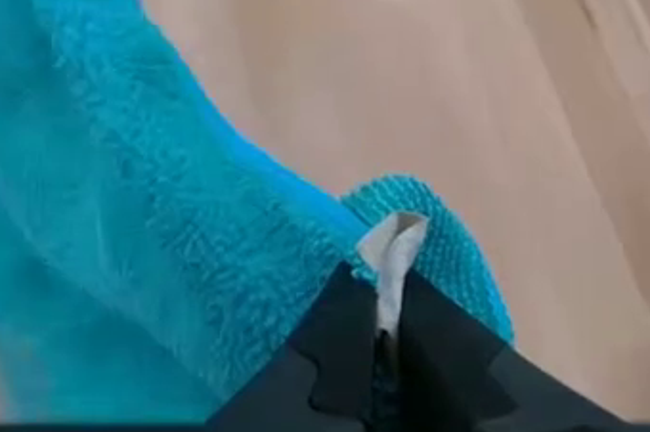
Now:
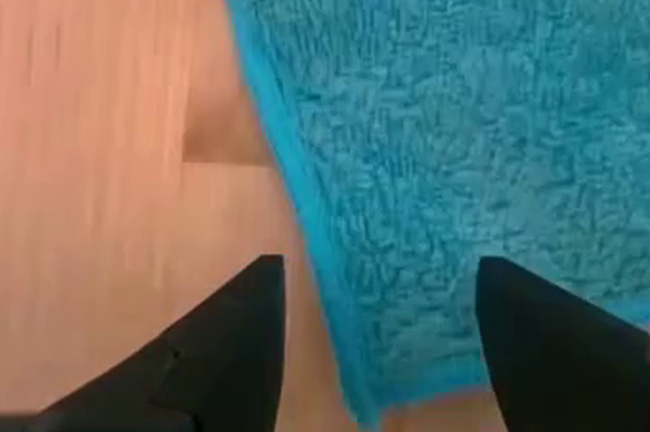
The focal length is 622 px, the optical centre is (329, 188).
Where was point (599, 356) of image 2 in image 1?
on the gripper
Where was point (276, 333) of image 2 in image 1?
on the gripper
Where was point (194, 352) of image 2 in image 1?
on the gripper
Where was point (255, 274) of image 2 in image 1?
on the gripper
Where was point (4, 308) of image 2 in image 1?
out of view
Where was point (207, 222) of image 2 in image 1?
out of view
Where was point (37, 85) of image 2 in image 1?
out of view
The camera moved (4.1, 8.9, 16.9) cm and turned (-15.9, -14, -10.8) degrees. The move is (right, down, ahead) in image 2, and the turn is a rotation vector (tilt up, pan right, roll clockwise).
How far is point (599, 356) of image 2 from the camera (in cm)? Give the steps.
Match in image 1: it moves with the camera, so can't triangulate
Depth by eye ≈ 7.0 cm
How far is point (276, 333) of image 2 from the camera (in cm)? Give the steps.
Match in image 1: it moves with the camera, so can't triangulate
Depth by eye ≈ 10.1 cm
